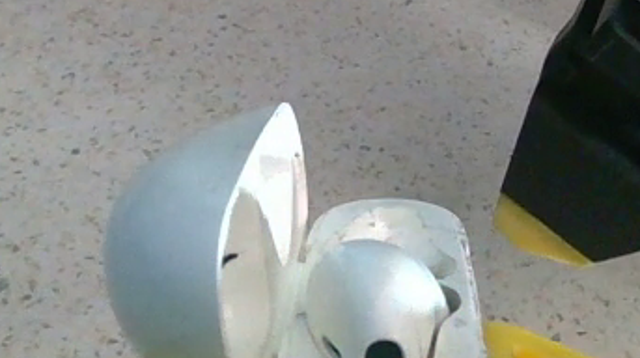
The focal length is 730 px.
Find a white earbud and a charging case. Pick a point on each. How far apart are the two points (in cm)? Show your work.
White earbud: at (377, 308), depth: about 6.6 cm
Charging case: at (211, 243), depth: about 6.1 cm
Difference in the image plane: about 1.6 cm
Depth difference = 6.6 - 6.1 = 0.5 cm
Straight-line distance = sqrt(difference in the image plane^2 + depth difference^2) = sqrt(1.6^2 + 0.5^2) = 1.7 cm
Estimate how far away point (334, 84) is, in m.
0.35
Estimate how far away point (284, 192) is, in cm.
9.1
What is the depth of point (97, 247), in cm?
26.4
